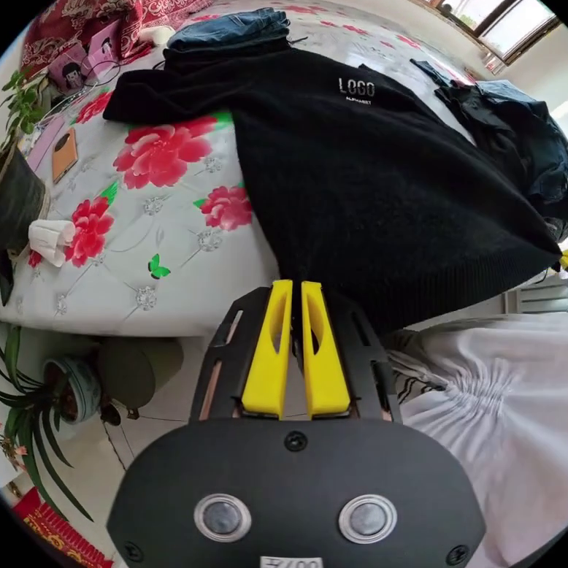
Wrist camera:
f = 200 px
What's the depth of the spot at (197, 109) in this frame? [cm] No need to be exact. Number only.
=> 35
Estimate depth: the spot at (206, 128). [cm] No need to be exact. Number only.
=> 36
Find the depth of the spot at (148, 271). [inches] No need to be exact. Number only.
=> 12
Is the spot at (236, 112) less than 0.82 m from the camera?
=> yes
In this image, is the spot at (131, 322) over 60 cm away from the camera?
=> no
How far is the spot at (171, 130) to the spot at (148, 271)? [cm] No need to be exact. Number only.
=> 33
